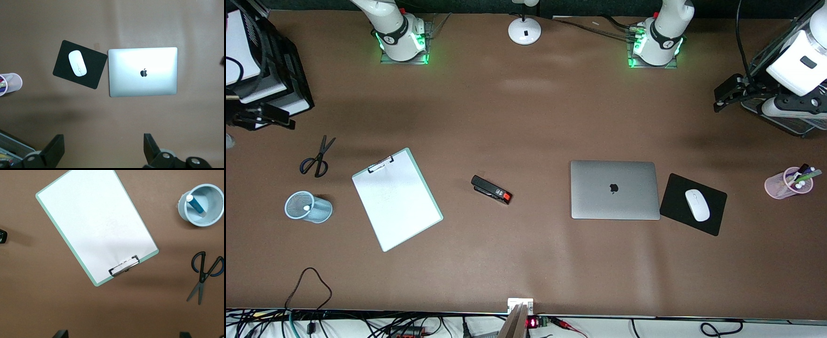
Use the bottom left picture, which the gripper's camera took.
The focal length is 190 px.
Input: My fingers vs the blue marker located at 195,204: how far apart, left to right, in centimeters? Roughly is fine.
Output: 15 cm right
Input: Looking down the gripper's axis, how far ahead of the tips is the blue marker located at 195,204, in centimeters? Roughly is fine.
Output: Roughly 29 cm
